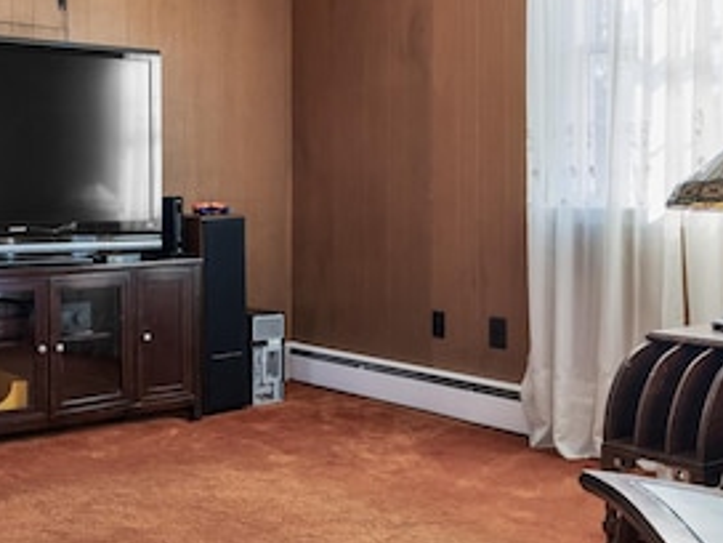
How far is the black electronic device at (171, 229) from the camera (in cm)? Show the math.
Opposite edges: (172, 195), (172, 256)
Physical size ≈ 26.8 cm
Size in pixels = 256 − 195 = 61 px
Focal length ≈ 1040 px
Distance = focal length × physical size / size in pixels = 1040 × 26.8 / 61 = 456.9 cm
